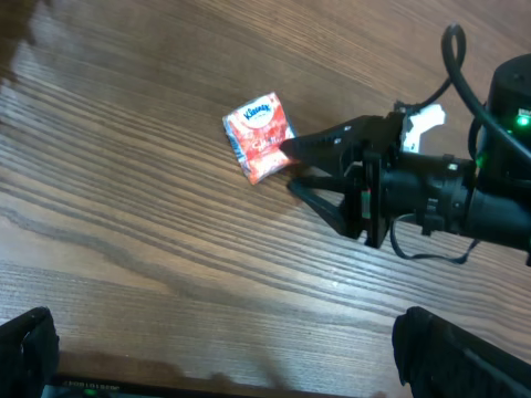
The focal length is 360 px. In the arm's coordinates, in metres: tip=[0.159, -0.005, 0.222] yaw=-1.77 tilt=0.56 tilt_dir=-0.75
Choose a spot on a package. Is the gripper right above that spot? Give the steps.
Package: at (258, 126)
Going straight down, the gripper lands at: (146, 239)
Offset right in the picture ≈ 0.096 m
Offset up in the picture ≈ 0.104 m
Picture right, in the arm's axes = (cos(yaw), sin(yaw)) = (cos(-1.77), sin(-1.77)) = (-0.198, -0.980)
Picture up, in the arm's axes = (-sin(yaw), cos(yaw)) = (0.980, -0.198)
Move = offset right · picture right + offset up · picture up = 0.096 · (-0.198, -0.980) + 0.104 · (0.980, -0.198) = (0.083, -0.115) m
New position = tip + move = (0.159, -0.005) + (0.083, -0.115) = (0.242, -0.120) m
Distance to move = √(0.083² + (-0.115)²) = 0.142 m
Lined up (within 0.02 m)? 0.142 ≥ 0.02, so no
